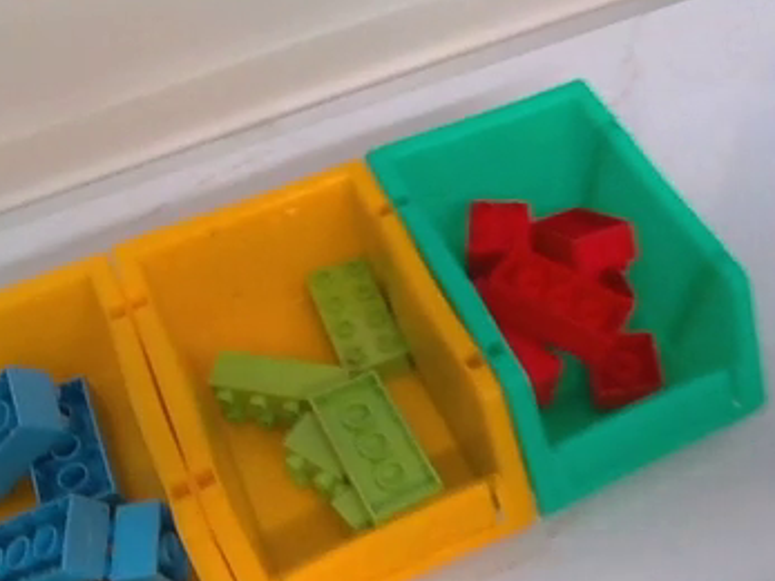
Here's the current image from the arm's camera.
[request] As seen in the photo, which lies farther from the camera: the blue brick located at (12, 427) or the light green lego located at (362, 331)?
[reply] the light green lego
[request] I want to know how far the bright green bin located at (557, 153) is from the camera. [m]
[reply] 0.455 m
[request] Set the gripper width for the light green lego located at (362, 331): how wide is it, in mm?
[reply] 30 mm
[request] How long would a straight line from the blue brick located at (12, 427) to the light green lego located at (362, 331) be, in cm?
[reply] 15.5 cm
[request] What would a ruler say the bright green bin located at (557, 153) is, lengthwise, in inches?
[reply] 7.2 in
